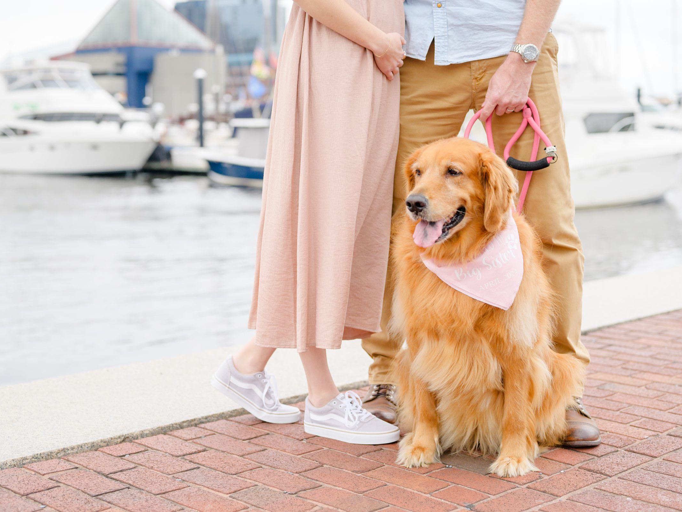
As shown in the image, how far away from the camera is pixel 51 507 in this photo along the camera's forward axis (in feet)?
6.66

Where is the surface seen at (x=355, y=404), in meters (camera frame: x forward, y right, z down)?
(2.68, 0.06, 0.56)

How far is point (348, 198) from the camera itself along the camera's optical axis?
97.9 inches

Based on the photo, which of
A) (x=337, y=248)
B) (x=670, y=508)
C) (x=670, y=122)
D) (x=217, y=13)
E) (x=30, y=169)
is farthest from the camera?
(x=217, y=13)

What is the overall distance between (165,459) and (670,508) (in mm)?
1579

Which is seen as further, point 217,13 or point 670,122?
point 217,13

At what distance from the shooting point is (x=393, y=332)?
2.61 m

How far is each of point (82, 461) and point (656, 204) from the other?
14.9 metres

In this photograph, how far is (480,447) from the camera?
2.51 meters

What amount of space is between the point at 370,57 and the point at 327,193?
0.50m

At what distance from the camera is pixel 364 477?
2286mm

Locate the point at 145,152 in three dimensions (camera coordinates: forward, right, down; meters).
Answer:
(25.56, -6.94, -3.68)

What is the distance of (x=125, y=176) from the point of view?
25.7 m

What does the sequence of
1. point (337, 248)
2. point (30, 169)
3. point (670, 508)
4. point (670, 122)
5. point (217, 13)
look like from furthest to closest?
point (217, 13)
point (30, 169)
point (670, 122)
point (337, 248)
point (670, 508)

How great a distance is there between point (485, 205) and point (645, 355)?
1.95 metres

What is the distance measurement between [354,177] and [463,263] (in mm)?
509

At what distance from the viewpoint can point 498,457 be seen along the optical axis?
7.72 ft

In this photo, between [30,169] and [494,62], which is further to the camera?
[30,169]

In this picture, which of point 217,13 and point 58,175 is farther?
point 217,13

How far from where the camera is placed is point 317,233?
254 cm

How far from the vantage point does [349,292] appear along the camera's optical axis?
2709 mm

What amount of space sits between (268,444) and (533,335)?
3.34 feet

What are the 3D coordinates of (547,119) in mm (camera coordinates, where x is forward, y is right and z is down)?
(2621, 763, -504)
